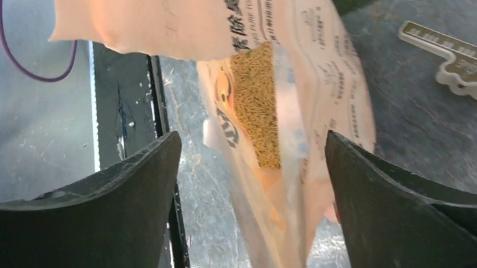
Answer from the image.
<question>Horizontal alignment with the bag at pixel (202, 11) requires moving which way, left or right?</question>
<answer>That's left.</answer>
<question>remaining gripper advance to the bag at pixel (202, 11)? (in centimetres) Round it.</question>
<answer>Something like 3 cm.</answer>
